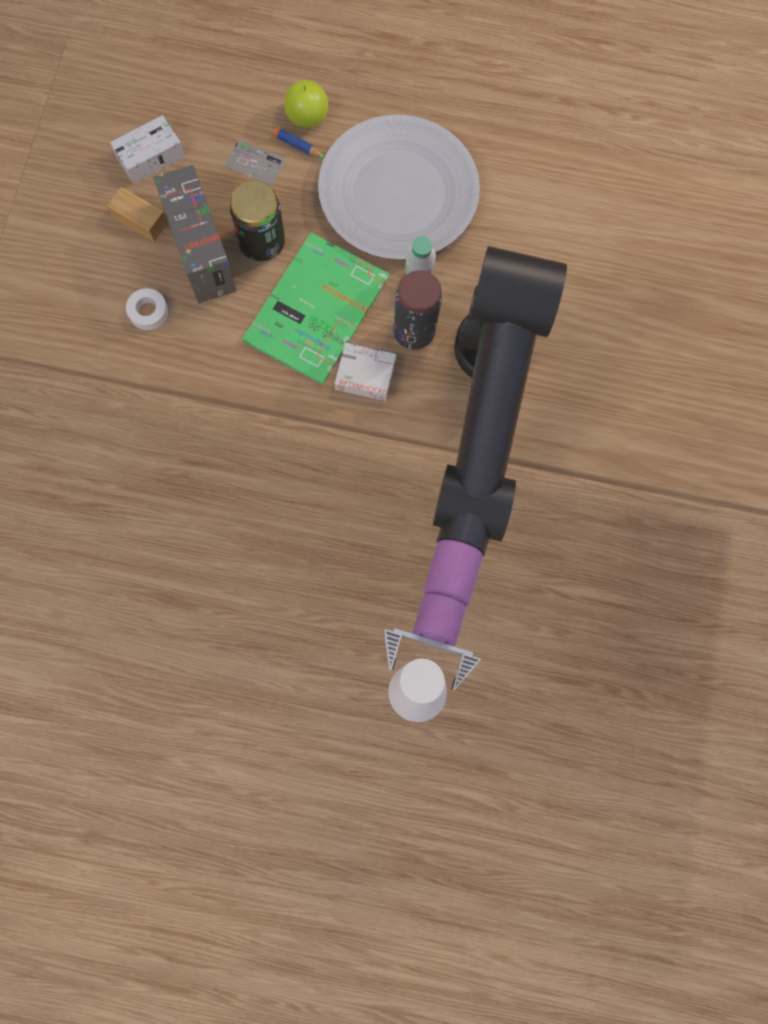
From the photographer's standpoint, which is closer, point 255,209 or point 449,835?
point 255,209

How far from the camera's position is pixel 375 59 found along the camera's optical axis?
2.31 metres

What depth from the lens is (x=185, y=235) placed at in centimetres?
131.4

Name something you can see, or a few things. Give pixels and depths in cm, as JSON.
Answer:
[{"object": "box", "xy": [365, 371], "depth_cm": 135.0}, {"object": "jar", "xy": [257, 220], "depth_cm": 130.2}]

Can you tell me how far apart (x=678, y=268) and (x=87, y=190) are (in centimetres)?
96.1

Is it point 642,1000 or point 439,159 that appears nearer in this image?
point 439,159

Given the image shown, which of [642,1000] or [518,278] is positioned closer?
[518,278]

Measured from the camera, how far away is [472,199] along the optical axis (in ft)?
4.68

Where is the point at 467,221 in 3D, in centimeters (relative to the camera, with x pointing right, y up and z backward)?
(13.3, 46.2, -141.4)

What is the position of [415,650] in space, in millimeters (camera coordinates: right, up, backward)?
(70, -308, -1975)

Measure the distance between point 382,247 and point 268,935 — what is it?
4.542 feet

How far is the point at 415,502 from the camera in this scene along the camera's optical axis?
6.726ft

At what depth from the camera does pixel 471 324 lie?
126.0 centimetres

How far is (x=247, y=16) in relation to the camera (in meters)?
2.33

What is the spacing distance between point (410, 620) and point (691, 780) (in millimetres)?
699

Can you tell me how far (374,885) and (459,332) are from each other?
1.18 m

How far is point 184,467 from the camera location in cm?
205.4

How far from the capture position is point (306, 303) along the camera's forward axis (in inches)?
54.75
